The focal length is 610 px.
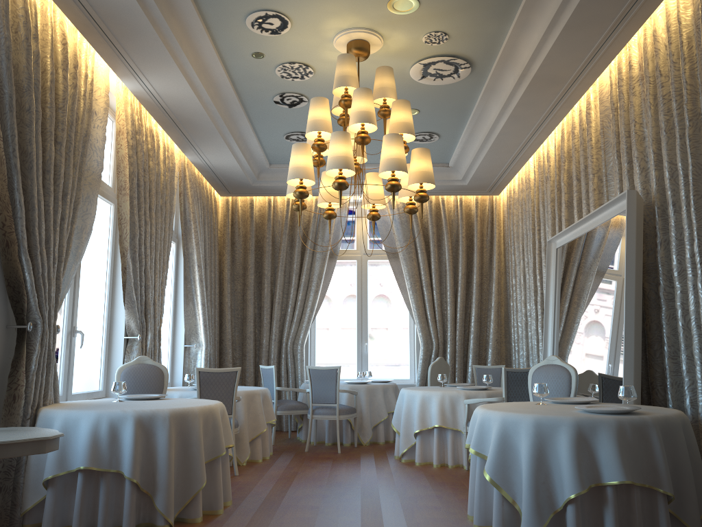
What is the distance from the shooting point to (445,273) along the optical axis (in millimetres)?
10681

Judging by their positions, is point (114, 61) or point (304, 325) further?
point (304, 325)

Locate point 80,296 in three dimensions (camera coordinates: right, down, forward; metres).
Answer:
(-3.13, 0.38, 7.04)

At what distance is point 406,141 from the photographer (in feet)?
19.0

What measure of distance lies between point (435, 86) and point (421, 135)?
5.04 ft

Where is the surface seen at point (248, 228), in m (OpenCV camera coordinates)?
(-1.81, -0.62, 10.75)

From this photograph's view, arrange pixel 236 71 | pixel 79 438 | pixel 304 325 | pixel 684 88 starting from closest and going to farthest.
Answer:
pixel 79 438, pixel 684 88, pixel 236 71, pixel 304 325

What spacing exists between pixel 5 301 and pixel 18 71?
175 centimetres

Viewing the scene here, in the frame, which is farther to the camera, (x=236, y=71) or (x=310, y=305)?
(x=310, y=305)

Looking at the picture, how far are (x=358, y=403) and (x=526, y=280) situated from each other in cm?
319

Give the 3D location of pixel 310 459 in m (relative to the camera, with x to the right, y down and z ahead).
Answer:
(-0.48, 2.36, 7.34)

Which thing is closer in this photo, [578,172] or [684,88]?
[684,88]

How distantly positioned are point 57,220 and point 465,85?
4.57 m

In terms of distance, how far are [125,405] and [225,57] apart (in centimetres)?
369

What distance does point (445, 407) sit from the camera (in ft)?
22.6

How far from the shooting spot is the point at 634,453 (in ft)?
12.5

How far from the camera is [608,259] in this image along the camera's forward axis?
18.7ft

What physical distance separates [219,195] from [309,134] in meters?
5.71

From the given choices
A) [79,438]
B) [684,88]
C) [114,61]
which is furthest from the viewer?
[114,61]

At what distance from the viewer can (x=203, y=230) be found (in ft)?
31.2

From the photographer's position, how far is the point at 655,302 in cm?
532

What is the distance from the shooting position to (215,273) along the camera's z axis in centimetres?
1035

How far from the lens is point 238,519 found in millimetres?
4595
